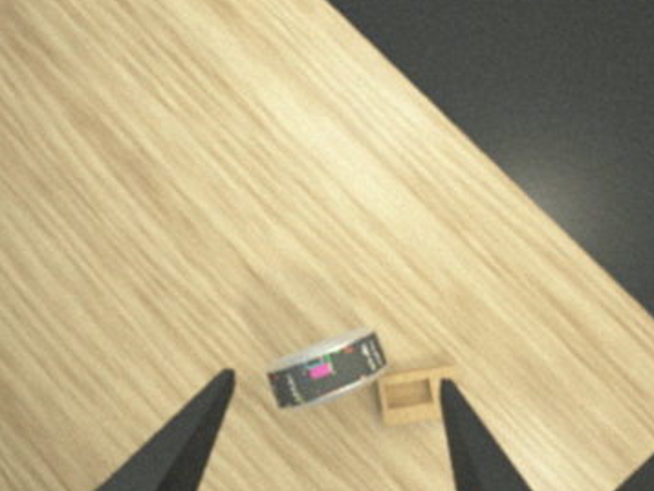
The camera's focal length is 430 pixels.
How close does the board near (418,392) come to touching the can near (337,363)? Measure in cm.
0.7 cm
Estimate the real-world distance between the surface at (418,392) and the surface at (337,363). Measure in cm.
10.3 cm
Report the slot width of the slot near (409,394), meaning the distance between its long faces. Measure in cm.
1.9 cm
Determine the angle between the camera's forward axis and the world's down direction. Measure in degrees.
11°
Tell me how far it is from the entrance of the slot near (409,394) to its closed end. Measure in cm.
1.1 cm
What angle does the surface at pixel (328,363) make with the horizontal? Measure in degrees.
14°
